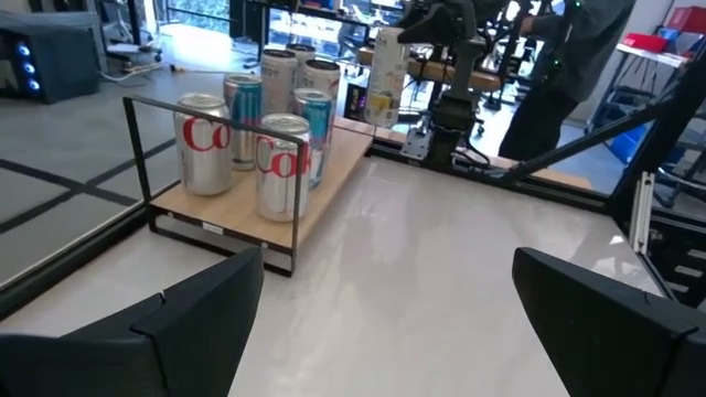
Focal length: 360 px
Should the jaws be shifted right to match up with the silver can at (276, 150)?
No.
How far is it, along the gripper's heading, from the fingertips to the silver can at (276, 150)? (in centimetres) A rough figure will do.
29
